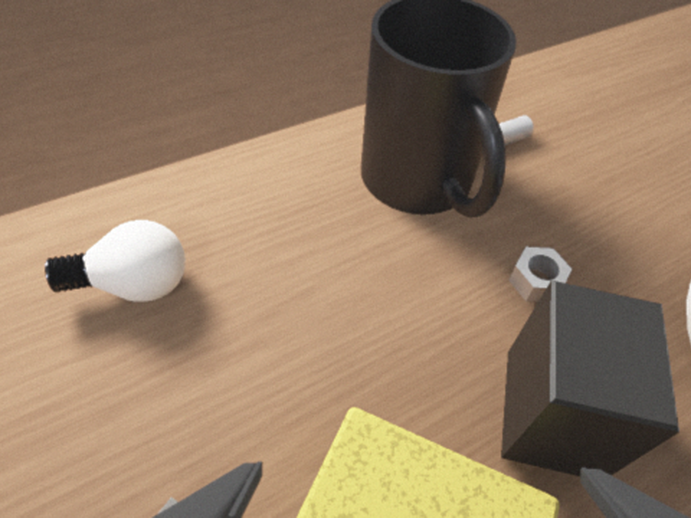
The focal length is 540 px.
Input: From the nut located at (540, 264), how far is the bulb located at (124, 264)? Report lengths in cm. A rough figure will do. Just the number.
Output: 21
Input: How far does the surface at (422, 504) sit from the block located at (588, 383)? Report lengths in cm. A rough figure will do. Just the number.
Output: 7
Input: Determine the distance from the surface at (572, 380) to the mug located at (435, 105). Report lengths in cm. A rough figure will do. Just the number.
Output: 14
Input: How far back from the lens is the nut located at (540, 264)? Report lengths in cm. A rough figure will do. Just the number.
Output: 28
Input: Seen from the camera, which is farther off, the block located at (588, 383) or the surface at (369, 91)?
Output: surface at (369, 91)
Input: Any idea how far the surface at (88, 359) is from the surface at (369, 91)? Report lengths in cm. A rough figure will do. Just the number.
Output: 18
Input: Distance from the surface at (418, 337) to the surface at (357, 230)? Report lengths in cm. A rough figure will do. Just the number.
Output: 7
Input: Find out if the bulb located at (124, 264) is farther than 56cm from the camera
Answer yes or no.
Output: no
